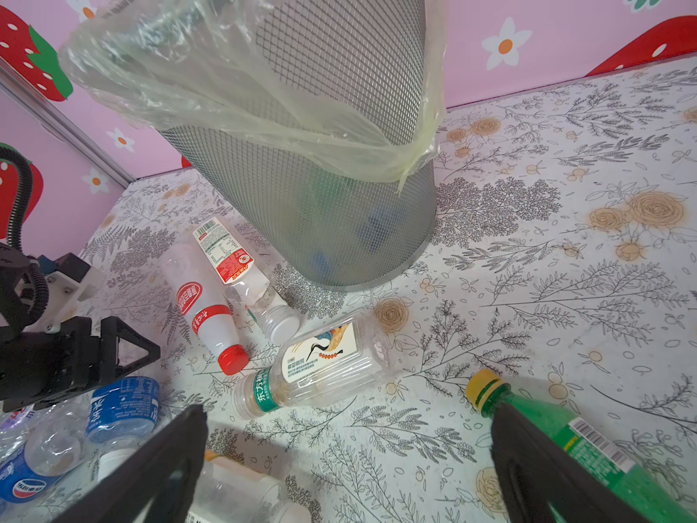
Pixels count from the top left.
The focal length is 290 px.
Which way — right or left — should the gripper move to back off from the white-labelled bottle located at [190, 275]?

right

right or left: the green plastic bottle located at [587, 447] position relative to gripper in the photo?

right

For reaching the green plastic bottle located at [587, 447], does the white-labelled bottle located at [190, 275] go up or down in the picture?

down

How does the green plastic bottle located at [587, 447] compare with the white-labelled bottle located at [190, 275] in distance from the camera? Answer closer or farther.

closer

